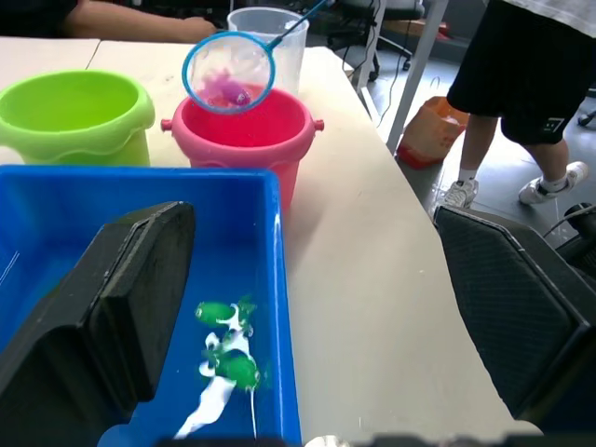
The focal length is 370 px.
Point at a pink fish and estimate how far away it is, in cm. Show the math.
Position in the image: (218, 86)
Opposite edges: (202, 79), (247, 92)
Size in the image = sqrt((247 - 202)**2 + (92 - 79)**2) = 47 px
Real size ~ 3.7 cm
Distance = focal length * real size / size in the image = 370 * 3.7 / 47 = 29.1 cm
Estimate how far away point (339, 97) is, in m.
0.599
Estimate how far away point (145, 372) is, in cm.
6.6
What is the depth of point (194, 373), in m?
0.222
